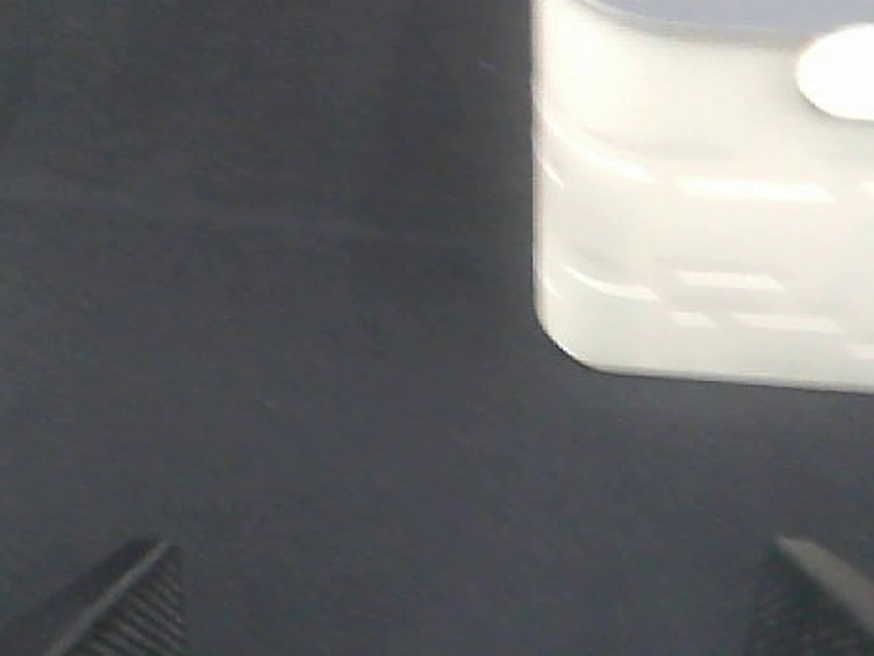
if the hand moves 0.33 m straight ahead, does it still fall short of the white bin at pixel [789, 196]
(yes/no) no
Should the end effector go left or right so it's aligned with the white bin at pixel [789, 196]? right
